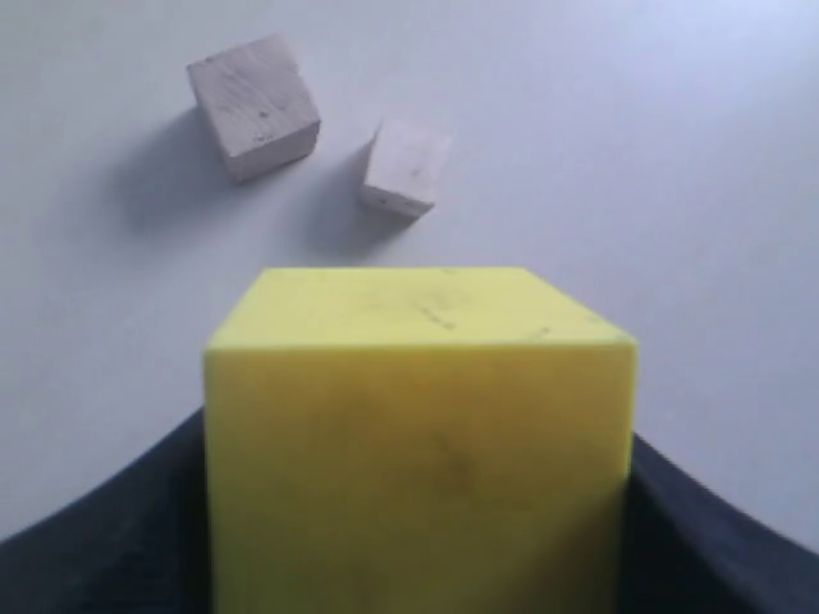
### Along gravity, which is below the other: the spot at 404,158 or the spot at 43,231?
The spot at 43,231

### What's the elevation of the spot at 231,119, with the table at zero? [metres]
0.050 m

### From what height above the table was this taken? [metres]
0.358 m

